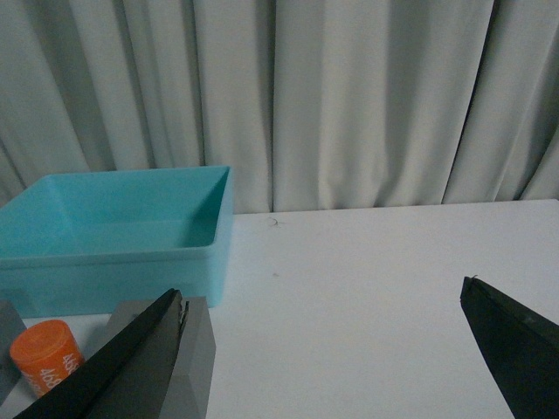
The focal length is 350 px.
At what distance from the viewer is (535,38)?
48.9cm

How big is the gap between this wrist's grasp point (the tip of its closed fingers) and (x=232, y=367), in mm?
320

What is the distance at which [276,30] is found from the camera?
472 millimetres

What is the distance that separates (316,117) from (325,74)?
64 mm

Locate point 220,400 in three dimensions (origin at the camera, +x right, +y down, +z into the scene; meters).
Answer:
(-0.060, 0.188, 0.347)

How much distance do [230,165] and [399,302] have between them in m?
0.340

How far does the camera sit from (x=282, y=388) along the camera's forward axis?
35.6cm

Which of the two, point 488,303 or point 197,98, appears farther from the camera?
point 197,98

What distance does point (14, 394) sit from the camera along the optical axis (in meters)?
0.356

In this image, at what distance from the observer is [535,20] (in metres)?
0.476

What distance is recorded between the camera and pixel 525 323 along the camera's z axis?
0.253ft

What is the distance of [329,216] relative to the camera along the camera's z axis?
638mm

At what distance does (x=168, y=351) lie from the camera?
0.089 meters

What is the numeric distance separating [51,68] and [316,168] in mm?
433

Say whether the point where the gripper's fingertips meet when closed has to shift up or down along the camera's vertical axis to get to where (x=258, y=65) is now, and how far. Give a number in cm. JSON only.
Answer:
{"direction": "up", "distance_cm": 24.0}

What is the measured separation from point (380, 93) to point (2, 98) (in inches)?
22.53

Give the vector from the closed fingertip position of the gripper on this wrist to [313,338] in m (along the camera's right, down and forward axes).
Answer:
(0.031, 0.125, 0.309)

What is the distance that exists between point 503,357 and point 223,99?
50.8 cm

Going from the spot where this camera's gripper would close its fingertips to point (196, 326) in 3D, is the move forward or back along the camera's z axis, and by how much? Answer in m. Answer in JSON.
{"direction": "forward", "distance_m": 0.218}

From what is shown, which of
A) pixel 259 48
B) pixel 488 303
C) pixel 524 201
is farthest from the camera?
pixel 524 201

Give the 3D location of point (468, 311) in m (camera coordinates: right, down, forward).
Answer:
(0.054, 0.028, 0.099)

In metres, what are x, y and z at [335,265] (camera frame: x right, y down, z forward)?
(0.084, 0.078, 0.520)

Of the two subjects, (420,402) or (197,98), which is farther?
(197,98)

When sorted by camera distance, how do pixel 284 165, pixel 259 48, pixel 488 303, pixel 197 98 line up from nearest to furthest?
pixel 488 303 → pixel 259 48 → pixel 197 98 → pixel 284 165

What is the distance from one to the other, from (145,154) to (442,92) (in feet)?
1.601

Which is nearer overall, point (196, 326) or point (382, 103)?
point (196, 326)

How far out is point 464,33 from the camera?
48.3 cm
